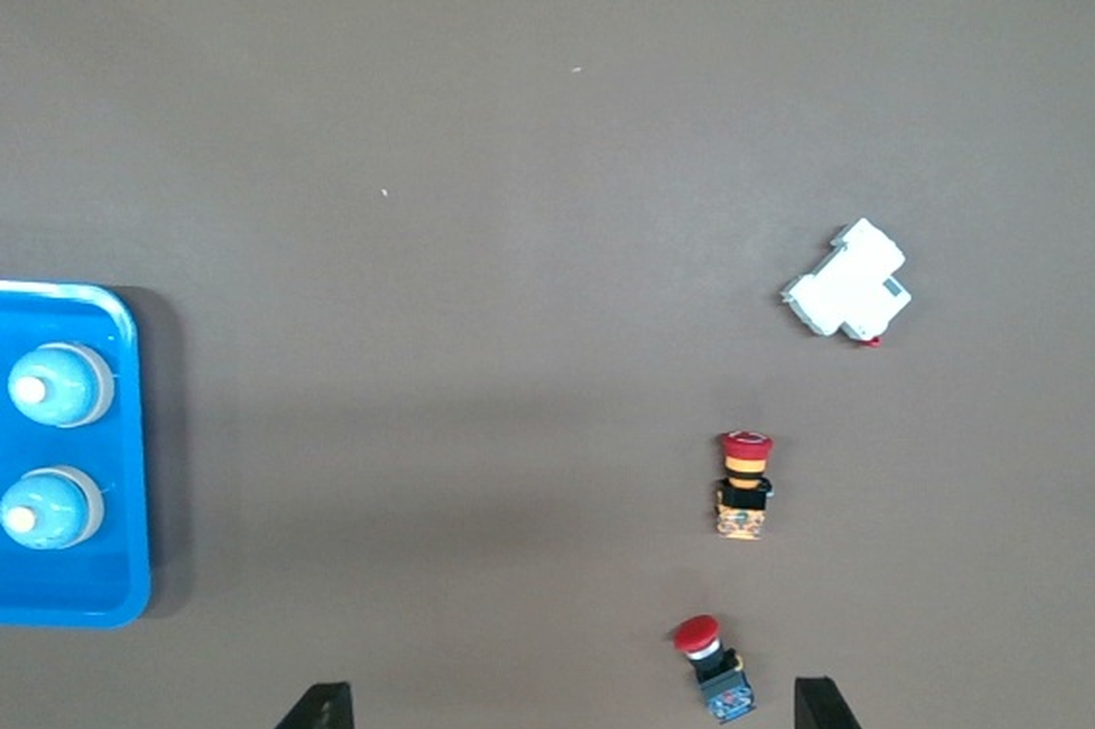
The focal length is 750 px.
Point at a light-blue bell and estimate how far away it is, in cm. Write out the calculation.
Position in the image: (62, 387)
Opposite edges: (60, 343), (60, 426)
Span in pixels = 426 - 343 = 83 px
Real span ≈ 6.1 cm
Depth = focal length × real span / span in pixels = 750 × 6.1 / 83 = 55.1 cm
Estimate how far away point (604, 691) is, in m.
0.610
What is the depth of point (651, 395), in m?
0.573
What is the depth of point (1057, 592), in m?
0.593
